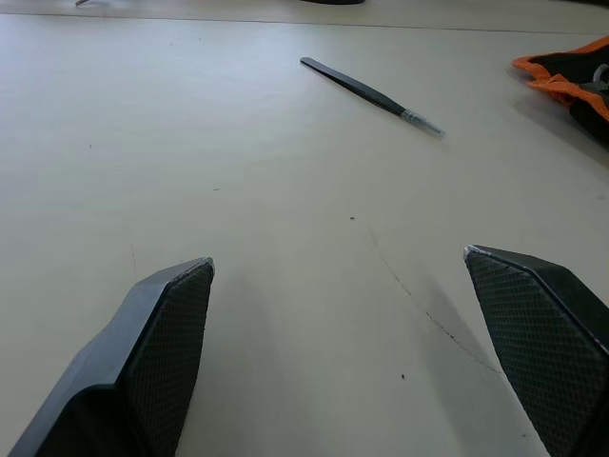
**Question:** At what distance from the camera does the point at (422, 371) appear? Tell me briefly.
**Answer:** The z-distance from the camera to the point at (422, 371) is 109 mm.

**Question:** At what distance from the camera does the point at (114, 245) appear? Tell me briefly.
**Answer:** The z-distance from the camera to the point at (114, 245) is 131 mm.

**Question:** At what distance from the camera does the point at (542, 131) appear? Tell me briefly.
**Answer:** The z-distance from the camera to the point at (542, 131) is 229 mm.

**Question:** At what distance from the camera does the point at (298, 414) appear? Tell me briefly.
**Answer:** The z-distance from the camera to the point at (298, 414) is 96 mm.

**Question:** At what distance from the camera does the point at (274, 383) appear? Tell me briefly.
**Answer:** The z-distance from the camera to the point at (274, 383) is 101 mm.

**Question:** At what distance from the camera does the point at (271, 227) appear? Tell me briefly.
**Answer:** The z-distance from the camera to the point at (271, 227) is 145 mm.

